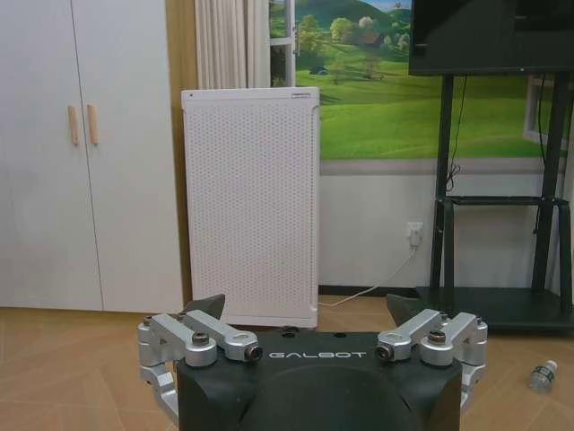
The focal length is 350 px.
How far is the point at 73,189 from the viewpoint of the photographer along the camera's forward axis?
5.180ft

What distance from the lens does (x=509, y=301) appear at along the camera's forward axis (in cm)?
173.8

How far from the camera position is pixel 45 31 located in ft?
4.76

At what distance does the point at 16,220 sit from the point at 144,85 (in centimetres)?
89.6

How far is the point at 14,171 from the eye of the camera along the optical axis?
1589 mm

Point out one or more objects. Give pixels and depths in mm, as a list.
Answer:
- bottle [541, 373]: 1221 mm

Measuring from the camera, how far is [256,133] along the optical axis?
1.42 m

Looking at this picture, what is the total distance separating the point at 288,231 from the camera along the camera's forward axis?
147.9 centimetres

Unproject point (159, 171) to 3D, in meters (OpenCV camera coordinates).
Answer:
(-0.553, -0.210, 1.516)

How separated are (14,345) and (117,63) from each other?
1.30 metres

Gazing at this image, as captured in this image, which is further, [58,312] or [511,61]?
[58,312]

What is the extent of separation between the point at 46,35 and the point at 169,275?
3.696ft

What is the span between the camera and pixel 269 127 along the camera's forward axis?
1.41 metres

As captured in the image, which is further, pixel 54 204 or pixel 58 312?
pixel 58 312

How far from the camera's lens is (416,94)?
1.80m

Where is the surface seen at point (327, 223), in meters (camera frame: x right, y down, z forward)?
(0.222, 0.017, 1.991)

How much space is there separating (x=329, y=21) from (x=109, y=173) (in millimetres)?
1301
